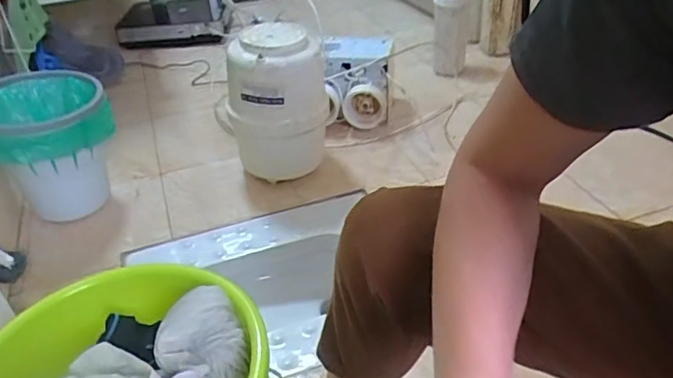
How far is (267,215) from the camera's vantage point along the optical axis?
123.3 centimetres

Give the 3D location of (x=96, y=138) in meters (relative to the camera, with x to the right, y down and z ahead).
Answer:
(-0.494, -0.104, 1.121)

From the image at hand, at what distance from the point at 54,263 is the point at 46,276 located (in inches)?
1.16

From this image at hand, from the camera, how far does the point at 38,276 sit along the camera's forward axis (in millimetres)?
1091

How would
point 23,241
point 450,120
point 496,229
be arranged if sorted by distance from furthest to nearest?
1. point 450,120
2. point 23,241
3. point 496,229

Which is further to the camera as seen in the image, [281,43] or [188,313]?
[281,43]

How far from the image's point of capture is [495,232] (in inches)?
15.21

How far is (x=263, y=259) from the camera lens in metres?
1.161

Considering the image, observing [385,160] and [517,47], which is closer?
[517,47]

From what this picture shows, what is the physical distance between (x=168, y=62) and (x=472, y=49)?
104.4 centimetres

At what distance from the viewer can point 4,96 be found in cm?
112.5

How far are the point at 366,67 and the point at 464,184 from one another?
1.124 m

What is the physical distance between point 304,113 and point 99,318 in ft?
2.313

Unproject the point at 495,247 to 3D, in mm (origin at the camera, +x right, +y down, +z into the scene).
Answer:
(112, 41, 383)

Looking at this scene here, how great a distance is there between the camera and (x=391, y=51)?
58.63 inches

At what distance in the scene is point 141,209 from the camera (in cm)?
126.1

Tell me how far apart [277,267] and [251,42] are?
484mm

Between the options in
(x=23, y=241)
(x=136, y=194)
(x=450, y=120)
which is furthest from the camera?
(x=450, y=120)

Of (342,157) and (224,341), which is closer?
(224,341)

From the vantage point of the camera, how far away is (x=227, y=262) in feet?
3.736

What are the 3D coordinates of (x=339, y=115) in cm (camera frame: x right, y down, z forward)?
(0.7, -19.8, 146.9)

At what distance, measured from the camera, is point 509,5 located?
5.577ft

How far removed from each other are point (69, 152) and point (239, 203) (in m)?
0.392
